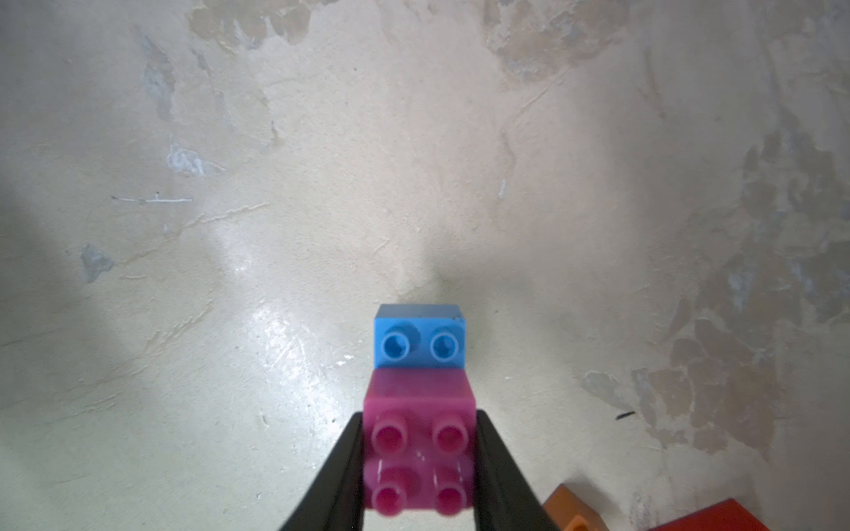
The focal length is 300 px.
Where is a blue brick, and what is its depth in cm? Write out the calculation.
Position in the image: (420, 332)
Edges: (374, 336), (465, 336)
Span in pixels = 465 - 374 = 91 px
Physical span ≈ 3.0 cm
Depth = focal length · physical span / span in pixels = 300 · 3.0 / 91 = 9.9 cm
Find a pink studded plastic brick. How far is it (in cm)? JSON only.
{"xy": [420, 402], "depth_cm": 8.4}
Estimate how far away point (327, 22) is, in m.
0.147
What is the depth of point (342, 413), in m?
0.166
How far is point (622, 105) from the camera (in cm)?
15.4
